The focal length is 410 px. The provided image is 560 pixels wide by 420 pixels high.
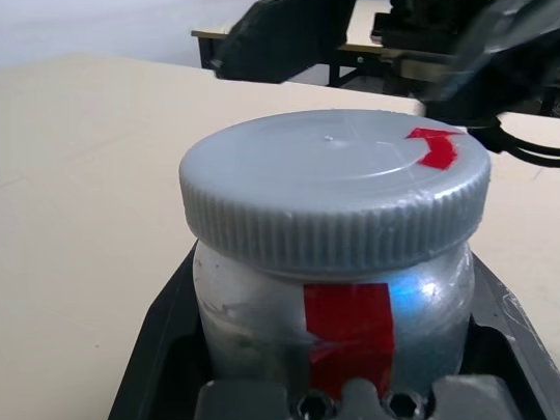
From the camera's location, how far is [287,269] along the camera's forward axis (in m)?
0.063

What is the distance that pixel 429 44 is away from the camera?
16.7 cm

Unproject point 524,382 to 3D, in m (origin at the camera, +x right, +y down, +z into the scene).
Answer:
(0.040, 0.028, 0.065)

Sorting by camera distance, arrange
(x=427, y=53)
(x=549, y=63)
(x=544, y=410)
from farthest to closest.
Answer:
(x=427, y=53) > (x=549, y=63) > (x=544, y=410)

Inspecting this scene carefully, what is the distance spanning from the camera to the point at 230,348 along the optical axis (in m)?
0.075

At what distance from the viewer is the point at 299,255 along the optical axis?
0.061 m

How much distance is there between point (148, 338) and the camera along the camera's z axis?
0.077 m

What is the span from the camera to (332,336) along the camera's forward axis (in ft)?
0.219

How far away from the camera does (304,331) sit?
6.7 centimetres

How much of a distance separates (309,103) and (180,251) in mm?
413

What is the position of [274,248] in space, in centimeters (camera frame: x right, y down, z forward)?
(-0.1, 0.6, 6.2)

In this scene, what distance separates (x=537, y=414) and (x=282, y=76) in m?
0.143

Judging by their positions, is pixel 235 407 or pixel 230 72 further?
pixel 230 72

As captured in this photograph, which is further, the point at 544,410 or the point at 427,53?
the point at 427,53

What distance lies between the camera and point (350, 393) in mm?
60

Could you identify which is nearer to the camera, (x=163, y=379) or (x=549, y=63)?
(x=163, y=379)

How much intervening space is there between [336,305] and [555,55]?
0.374ft

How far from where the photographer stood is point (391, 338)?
0.067 meters

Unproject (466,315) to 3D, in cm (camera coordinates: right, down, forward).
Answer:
(3.5, 2.0, 7.5)

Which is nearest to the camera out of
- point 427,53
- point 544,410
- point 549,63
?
point 544,410

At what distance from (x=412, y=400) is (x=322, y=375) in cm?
1.6

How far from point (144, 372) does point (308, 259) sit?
0.036 m

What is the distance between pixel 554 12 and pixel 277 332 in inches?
5.00
